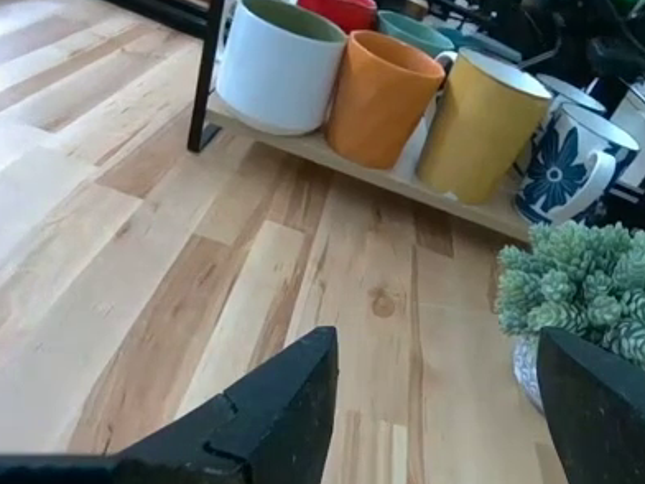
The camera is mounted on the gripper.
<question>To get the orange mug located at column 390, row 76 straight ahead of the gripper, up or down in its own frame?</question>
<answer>up</answer>
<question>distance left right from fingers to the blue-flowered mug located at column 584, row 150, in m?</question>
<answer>0.156 to the right</answer>
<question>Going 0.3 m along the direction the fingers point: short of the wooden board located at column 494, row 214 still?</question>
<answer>yes</answer>
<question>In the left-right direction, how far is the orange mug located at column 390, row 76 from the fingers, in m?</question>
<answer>0.016 to the left</answer>
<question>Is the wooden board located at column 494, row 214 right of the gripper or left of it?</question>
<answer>right</answer>
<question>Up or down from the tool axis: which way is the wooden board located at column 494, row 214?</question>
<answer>down</answer>
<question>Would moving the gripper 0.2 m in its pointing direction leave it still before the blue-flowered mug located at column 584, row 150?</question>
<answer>yes</answer>
